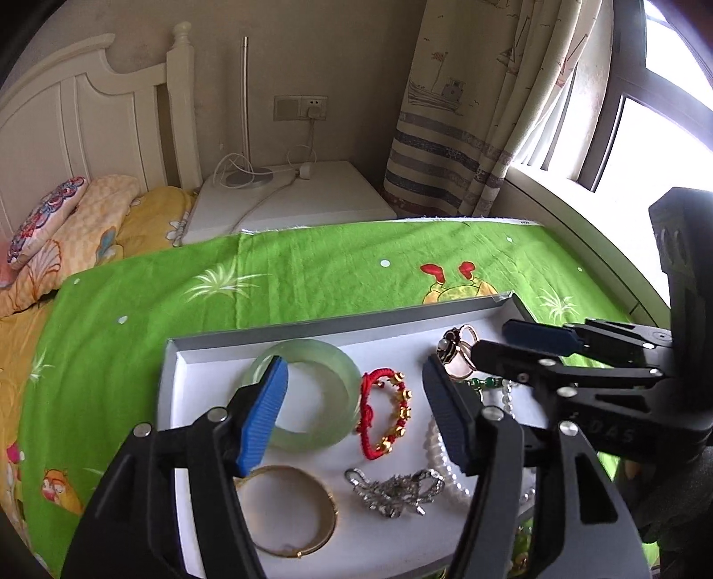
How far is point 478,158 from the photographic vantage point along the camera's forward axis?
55.2 centimetres

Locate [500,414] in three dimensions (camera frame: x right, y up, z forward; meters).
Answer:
(0.045, -0.038, 0.070)

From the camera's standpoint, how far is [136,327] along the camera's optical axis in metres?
0.19

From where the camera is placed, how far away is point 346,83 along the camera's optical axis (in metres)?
0.70

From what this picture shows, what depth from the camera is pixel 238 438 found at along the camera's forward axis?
67 millimetres

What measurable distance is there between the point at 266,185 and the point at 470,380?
0.73m

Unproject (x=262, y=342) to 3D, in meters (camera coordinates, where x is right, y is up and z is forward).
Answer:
(-0.065, -0.034, 0.181)

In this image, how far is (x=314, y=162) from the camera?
86.7cm

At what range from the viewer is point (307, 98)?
712mm

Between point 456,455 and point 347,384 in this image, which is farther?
point 347,384

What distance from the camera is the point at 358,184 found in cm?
75.9

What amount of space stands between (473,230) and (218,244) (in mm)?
335

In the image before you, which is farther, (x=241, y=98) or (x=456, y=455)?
(x=241, y=98)

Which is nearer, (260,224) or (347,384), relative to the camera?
(347,384)

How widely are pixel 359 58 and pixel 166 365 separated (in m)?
0.96

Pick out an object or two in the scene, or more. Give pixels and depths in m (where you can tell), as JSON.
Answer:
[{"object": "window", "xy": [660, 134]}, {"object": "white tray", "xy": [187, 356], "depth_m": 0.168}, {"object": "green sheet", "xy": [312, 276], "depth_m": 0.260}, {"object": "wall", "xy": [312, 54]}]

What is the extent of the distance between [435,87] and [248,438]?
751mm

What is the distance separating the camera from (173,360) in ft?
0.50
